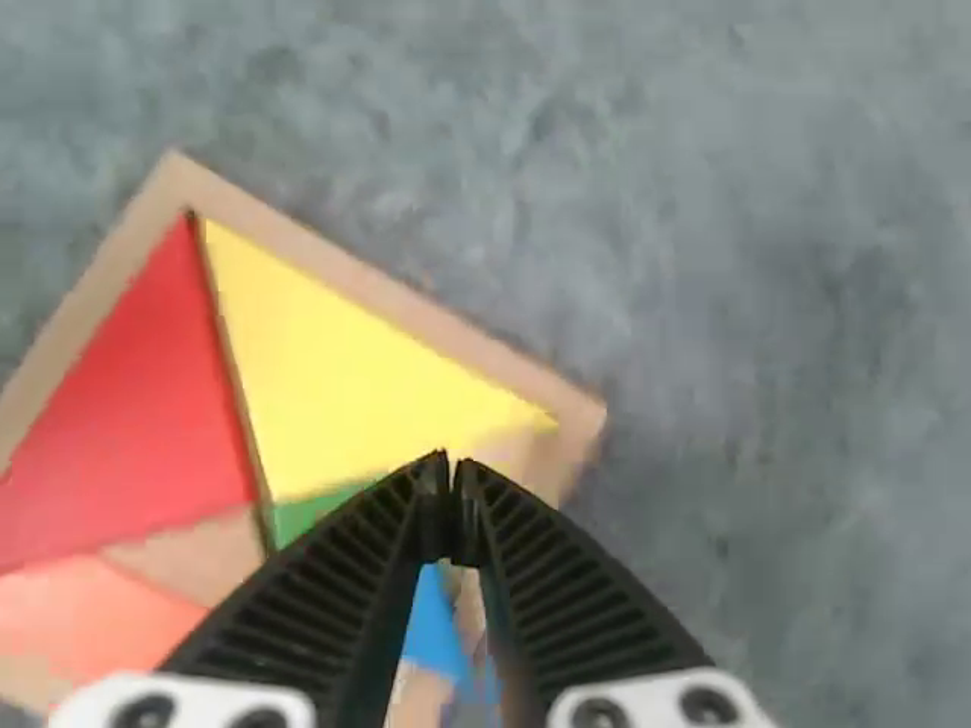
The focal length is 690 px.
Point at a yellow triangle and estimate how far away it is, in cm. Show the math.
Pixel: (349, 378)
Opposite edges: (273, 504), (381, 318)
Span in the image = sqrt((381 - 273)^2 + (504 - 318)^2) = 215 px
Physical span ≈ 4.9 cm
Depth = focal length * physical span / span in the image = 690 * 4.9 / 215 = 15.7 cm
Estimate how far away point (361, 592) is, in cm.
9.2
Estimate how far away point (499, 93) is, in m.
0.180
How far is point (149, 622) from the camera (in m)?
0.151
